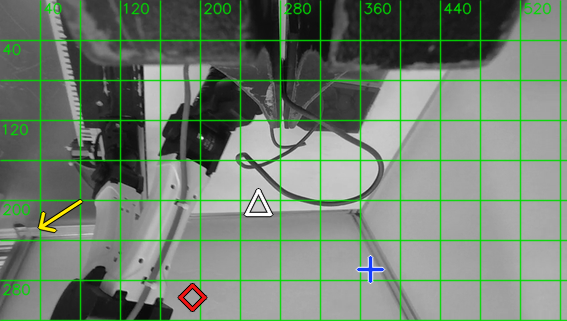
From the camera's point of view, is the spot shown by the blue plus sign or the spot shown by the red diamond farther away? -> the spot shown by the blue plus sign
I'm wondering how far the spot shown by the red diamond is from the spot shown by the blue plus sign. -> about 22.1 inches
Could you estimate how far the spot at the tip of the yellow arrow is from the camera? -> about 29.3 inches
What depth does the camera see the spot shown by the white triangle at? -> about 34.9 inches
